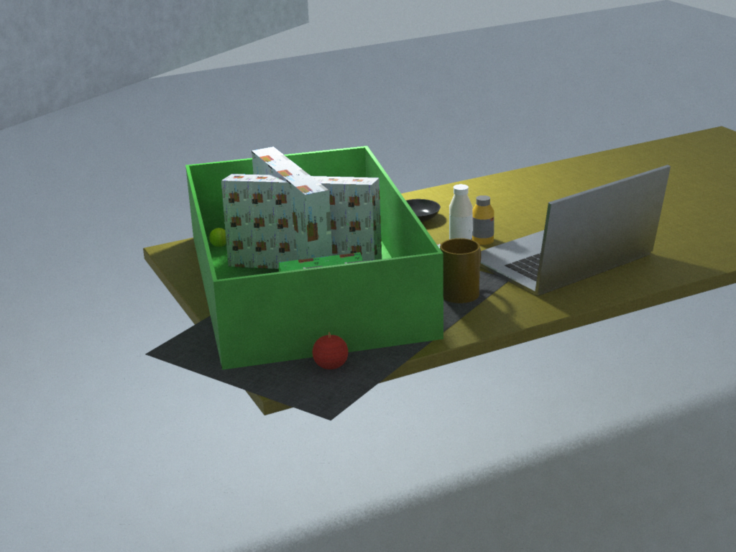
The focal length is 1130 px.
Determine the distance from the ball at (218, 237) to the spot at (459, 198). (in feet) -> 1.7 feet.
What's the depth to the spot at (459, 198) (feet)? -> 7.6 feet.
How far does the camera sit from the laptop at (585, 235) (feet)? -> 7.1 feet.
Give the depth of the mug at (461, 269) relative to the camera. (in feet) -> 7.0 feet.
